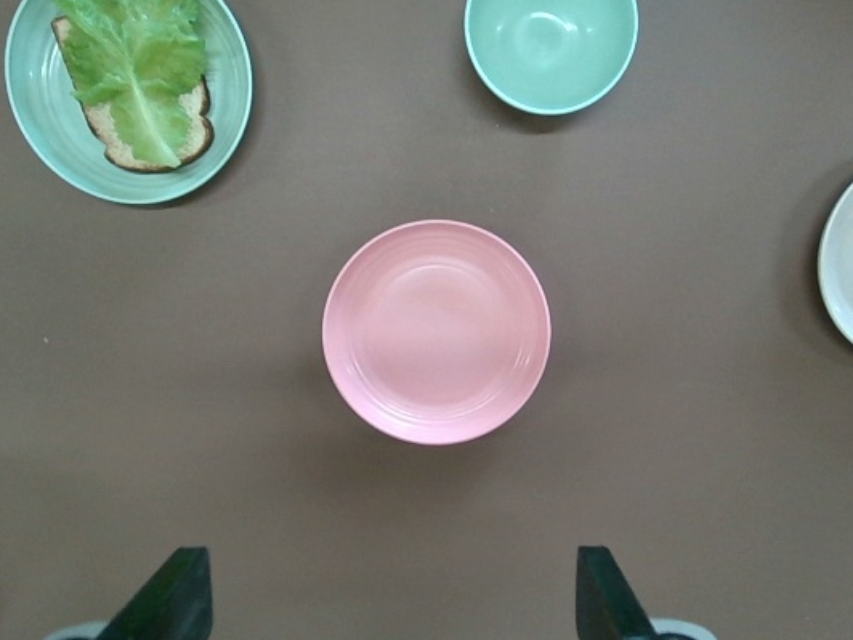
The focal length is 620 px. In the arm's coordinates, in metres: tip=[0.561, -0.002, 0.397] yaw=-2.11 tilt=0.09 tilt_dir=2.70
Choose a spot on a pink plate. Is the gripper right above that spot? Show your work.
Pink plate: at (436, 331)
Spot straight below the gripper: (419, 316)
Offset right in the image ≈ 0.015 m
Offset up in the image ≈ -0.014 m
Image right, in the arm's axes = (cos(yaw), sin(yaw)) = (cos(-2.11), sin(-2.11)) = (-0.513, -0.858)
Image up, in the arm's axes = (-sin(yaw), cos(yaw)) = (0.858, -0.513)
Move = offset right × image right + offset up × image up = 0.015 × (-0.513, -0.858) + (-0.014) × (0.858, -0.513) = (-0.020, -0.006) m
Target = tip + move = (0.561, -0.002) + (-0.020, -0.006) = (0.541, -0.008) m
Distance to move = √((-0.020)² + (-0.006)²) = 0.021 m
Lined up (within 0.02 m)? 0.021 ≥ 0.02, so no
